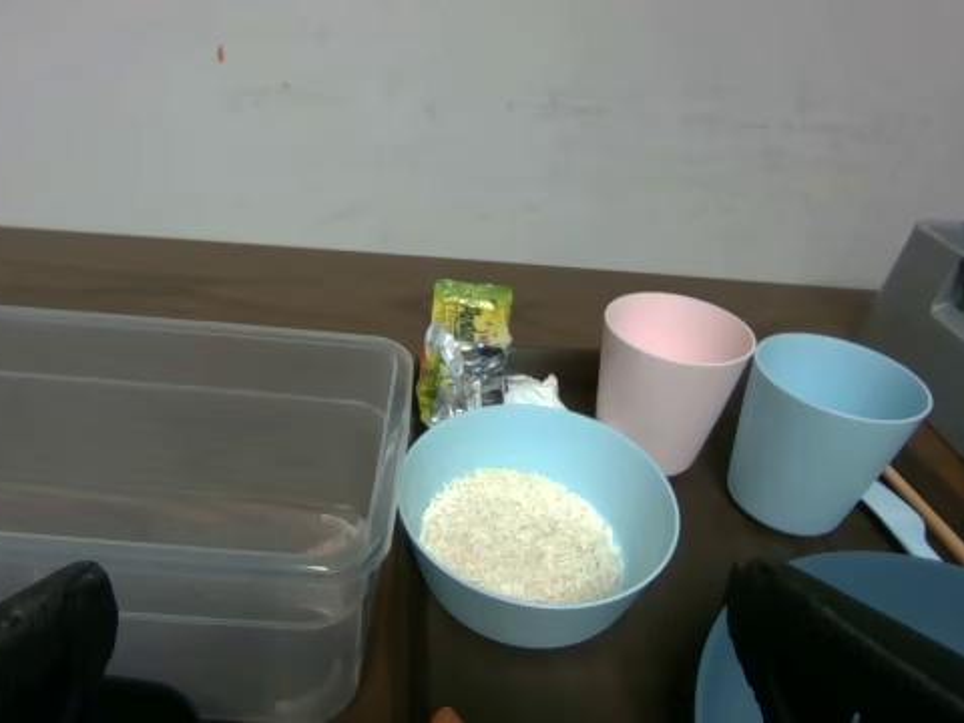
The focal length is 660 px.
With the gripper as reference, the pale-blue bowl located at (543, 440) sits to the right.
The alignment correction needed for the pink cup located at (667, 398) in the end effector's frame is 4.8 inches to the right and 3.4 inches down.
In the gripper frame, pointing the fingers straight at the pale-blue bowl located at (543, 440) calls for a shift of 2.4 inches to the right and 4.2 inches down.
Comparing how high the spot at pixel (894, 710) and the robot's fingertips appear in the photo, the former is lower.
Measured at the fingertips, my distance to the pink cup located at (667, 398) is 10.3 inches.
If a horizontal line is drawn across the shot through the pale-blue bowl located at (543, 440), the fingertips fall below it.
